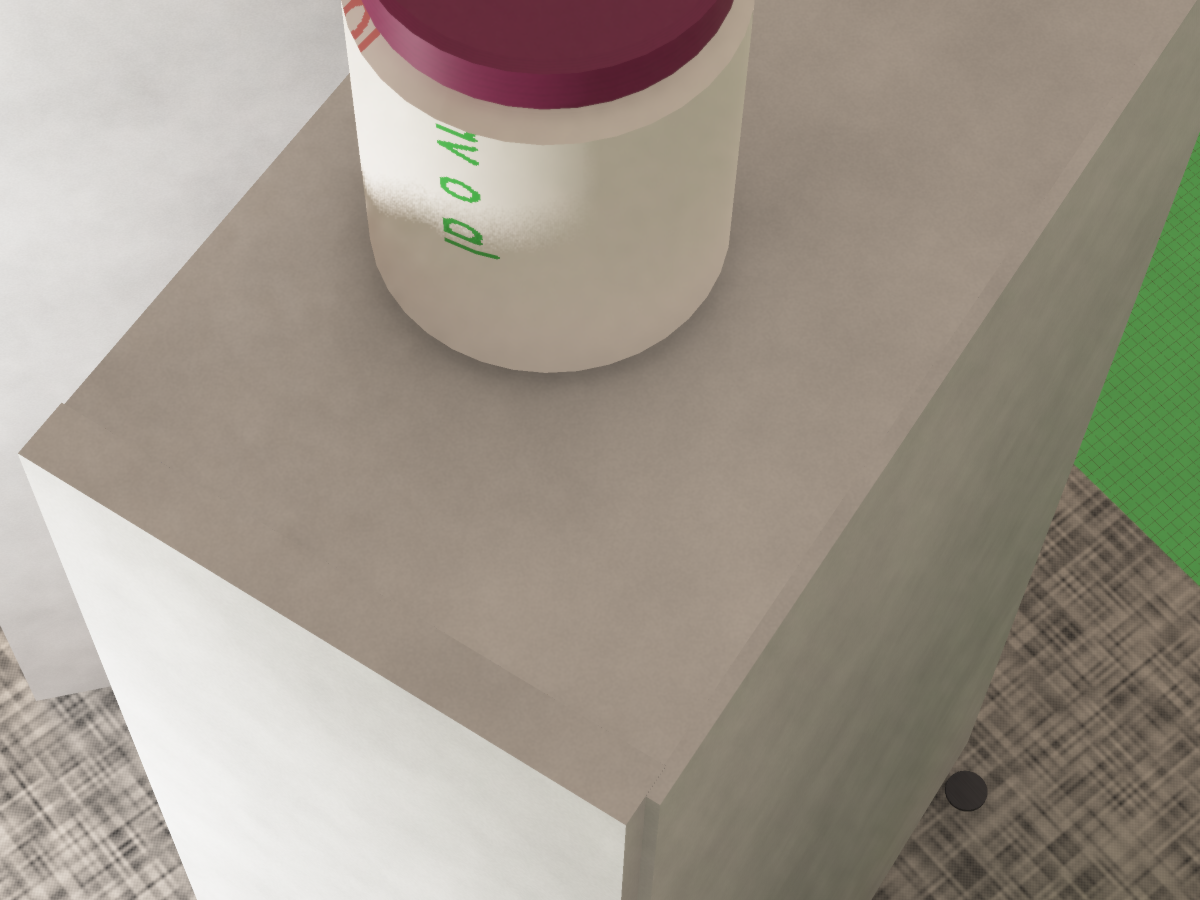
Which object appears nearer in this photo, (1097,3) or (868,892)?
(1097,3)

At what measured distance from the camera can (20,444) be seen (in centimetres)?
100.6

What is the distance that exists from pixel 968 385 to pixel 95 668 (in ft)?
2.266

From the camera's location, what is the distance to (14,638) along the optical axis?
1153 mm

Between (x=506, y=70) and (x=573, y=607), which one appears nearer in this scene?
(x=506, y=70)

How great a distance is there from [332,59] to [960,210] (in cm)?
31.1

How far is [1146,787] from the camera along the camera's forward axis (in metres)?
1.206

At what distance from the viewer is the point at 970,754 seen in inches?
47.75

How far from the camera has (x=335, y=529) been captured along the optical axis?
1.795 ft

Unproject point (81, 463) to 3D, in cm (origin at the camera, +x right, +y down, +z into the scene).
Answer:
(-11.5, 0.3, 55.4)

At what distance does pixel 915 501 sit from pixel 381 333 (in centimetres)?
14.6

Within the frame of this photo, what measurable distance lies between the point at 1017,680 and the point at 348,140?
71.4 cm

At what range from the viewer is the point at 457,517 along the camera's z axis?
0.549 m

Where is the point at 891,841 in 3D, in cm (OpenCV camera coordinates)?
(12.9, 17.4, 110.7)

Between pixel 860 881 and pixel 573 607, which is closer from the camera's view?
pixel 573 607

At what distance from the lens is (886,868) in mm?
1162

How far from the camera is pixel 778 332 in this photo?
573mm
